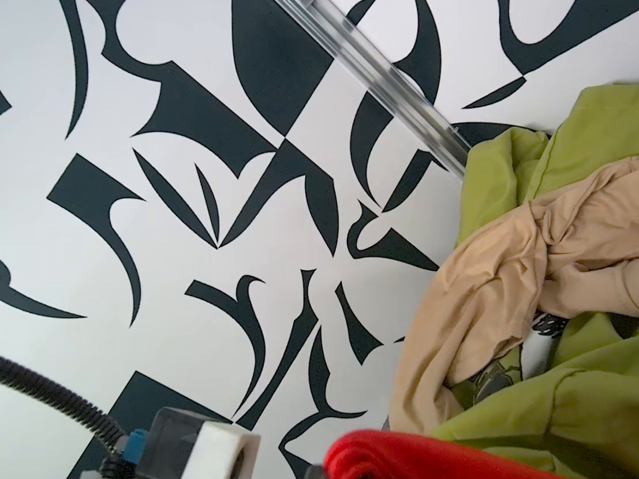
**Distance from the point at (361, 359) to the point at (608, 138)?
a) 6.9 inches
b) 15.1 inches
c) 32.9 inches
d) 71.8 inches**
b)

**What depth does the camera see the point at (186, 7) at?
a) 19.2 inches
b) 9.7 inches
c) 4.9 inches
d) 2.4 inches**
a)

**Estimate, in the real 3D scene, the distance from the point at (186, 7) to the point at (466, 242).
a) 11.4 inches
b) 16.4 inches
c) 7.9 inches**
b)

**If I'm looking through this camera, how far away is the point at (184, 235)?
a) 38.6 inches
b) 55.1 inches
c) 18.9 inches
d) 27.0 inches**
c)

